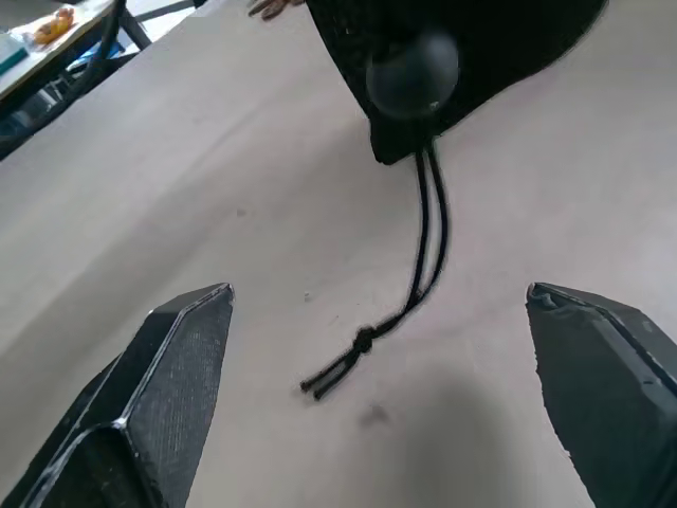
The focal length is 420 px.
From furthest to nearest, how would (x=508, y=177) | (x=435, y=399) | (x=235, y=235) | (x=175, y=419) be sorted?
1. (x=235, y=235)
2. (x=508, y=177)
3. (x=435, y=399)
4. (x=175, y=419)

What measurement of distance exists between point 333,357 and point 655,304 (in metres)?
0.094

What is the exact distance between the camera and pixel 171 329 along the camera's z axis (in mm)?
72

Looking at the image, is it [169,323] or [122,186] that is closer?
[169,323]

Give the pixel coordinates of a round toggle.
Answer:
(415, 65)

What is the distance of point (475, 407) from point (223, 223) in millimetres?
157

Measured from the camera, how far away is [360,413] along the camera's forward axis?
4.99 inches

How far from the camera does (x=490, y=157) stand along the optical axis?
16.3 cm

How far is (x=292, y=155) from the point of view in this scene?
0.756 ft

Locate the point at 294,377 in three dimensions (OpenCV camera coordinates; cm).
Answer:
(-1.4, 4.3, 14.4)

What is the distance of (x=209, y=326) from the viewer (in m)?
0.087

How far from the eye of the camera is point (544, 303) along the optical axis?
0.299 feet

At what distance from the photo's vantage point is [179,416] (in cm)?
7.0

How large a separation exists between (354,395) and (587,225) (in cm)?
9.1

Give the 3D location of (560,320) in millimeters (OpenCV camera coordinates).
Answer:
(46, 14, 85)

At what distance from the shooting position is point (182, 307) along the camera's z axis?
0.079m

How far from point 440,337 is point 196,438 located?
7.9 centimetres

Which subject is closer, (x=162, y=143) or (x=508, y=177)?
(x=508, y=177)
